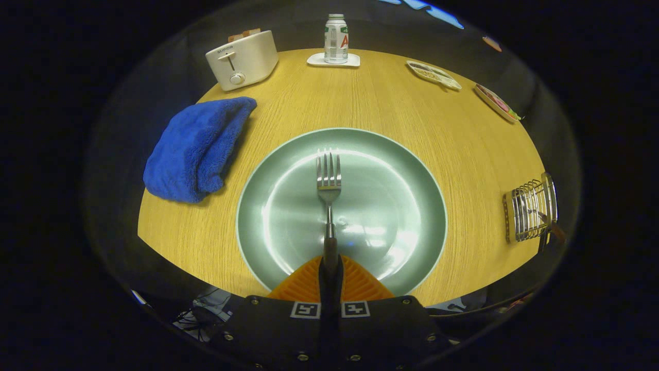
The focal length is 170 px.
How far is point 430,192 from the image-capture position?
15.0 centimetres

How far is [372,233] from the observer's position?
5.88 inches

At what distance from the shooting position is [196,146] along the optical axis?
4.65 inches

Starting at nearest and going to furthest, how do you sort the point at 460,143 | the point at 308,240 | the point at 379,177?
1. the point at 308,240
2. the point at 379,177
3. the point at 460,143

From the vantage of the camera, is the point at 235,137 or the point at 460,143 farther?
the point at 460,143

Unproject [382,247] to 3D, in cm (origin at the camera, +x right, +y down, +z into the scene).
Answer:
(4.5, 6.4, 14.2)

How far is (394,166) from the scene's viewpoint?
17.0 cm

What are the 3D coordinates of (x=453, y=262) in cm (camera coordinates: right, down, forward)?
(13.5, 9.6, 13.1)

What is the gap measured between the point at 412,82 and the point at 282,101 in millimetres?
302

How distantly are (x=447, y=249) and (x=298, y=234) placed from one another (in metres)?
0.163

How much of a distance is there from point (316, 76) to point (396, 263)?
38.8cm

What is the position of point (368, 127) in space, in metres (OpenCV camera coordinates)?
(0.047, -0.097, 0.212)

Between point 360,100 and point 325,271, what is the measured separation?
274mm

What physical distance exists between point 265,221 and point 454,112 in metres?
0.400

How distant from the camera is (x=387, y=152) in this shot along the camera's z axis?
0.169 meters

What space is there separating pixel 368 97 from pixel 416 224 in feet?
0.796

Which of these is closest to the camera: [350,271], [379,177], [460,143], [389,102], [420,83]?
[350,271]

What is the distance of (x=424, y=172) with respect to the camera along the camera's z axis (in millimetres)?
152

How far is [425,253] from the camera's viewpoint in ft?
0.429

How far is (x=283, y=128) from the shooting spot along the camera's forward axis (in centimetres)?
21.0

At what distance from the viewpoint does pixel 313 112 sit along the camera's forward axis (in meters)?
0.222

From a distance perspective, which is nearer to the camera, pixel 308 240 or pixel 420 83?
pixel 308 240

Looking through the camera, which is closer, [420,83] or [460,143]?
[460,143]
